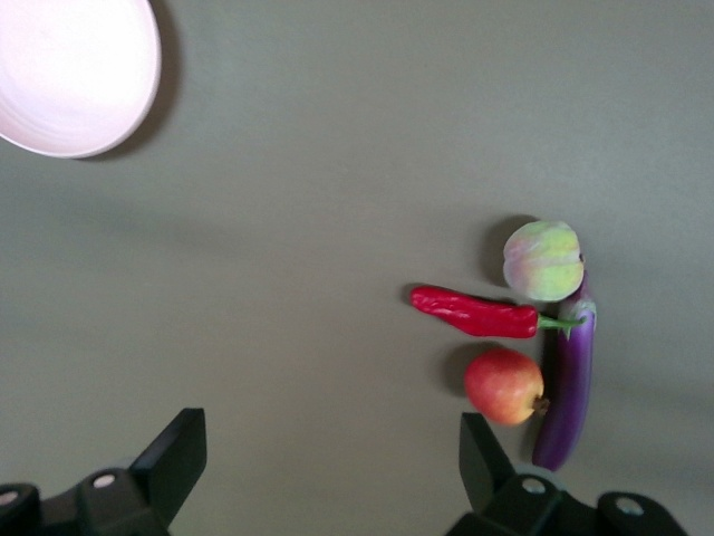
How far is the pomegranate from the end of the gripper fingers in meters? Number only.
0.310
